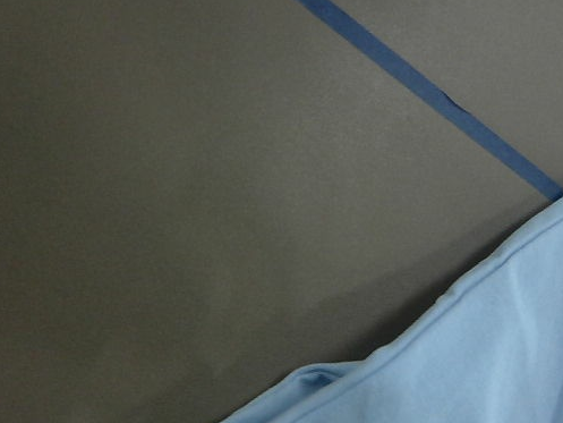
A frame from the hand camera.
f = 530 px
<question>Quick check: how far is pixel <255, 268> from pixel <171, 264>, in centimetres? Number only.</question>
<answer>2.9</answer>
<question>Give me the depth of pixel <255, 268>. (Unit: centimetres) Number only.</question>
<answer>18.6</answer>
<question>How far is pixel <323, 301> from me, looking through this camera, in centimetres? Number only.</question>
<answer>19.5</answer>
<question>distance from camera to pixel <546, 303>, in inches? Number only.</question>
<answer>9.5</answer>
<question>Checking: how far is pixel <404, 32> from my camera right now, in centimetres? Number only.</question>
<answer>22.3</answer>
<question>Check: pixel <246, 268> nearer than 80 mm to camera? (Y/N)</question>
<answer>N</answer>
